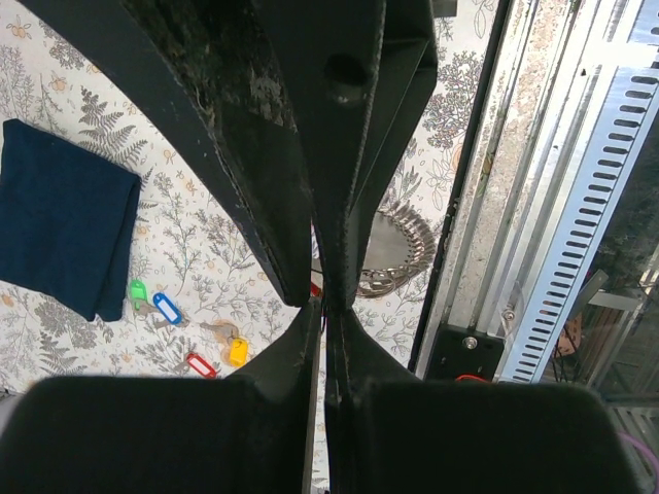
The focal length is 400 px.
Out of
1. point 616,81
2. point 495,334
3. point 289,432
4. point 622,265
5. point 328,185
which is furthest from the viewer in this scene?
point 495,334

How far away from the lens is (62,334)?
23.56 inches

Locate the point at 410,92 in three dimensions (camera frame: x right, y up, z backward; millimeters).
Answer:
(22, 45, -113)

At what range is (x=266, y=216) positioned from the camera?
104 millimetres

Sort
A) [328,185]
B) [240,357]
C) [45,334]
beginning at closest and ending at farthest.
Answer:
1. [328,185]
2. [240,357]
3. [45,334]

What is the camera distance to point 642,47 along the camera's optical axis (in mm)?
302

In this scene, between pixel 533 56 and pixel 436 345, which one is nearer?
pixel 533 56

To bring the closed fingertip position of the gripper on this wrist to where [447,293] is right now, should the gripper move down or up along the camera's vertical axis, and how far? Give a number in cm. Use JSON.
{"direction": "down", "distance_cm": 2.5}

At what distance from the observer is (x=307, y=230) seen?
13.2 cm

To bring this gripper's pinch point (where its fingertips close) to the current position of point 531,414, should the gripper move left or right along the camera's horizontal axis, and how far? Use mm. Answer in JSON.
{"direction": "right", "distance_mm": 20}

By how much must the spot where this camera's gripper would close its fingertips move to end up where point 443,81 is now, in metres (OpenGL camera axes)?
(0.100, 0.166, -0.195)

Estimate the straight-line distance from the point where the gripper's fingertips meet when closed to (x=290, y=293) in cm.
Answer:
2.7

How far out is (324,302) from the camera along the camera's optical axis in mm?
127

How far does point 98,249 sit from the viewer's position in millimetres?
484

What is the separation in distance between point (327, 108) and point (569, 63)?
0.336 meters

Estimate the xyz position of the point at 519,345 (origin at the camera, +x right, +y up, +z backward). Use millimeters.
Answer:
(200, -99, -424)

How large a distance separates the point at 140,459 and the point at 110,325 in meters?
0.620

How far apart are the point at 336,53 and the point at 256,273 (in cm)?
42.2

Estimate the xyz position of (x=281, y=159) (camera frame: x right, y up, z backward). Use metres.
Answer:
(-0.014, 0.026, -0.111)

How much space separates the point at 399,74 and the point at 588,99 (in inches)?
12.05

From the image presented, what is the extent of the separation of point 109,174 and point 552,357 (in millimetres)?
522

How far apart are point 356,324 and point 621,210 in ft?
1.145

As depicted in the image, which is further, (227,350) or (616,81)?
(227,350)

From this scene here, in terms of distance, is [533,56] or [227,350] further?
[227,350]

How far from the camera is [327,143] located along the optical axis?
7.7 centimetres

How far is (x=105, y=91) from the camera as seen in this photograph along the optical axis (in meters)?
0.423

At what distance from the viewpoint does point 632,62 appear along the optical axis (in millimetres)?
306
